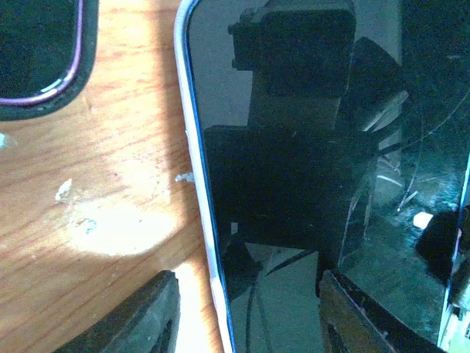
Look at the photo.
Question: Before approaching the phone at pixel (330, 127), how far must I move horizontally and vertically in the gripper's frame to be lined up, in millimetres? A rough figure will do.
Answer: Move the gripper 22mm to the right and 49mm up.

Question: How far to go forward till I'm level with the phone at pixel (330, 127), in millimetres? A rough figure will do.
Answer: Approximately 11mm.

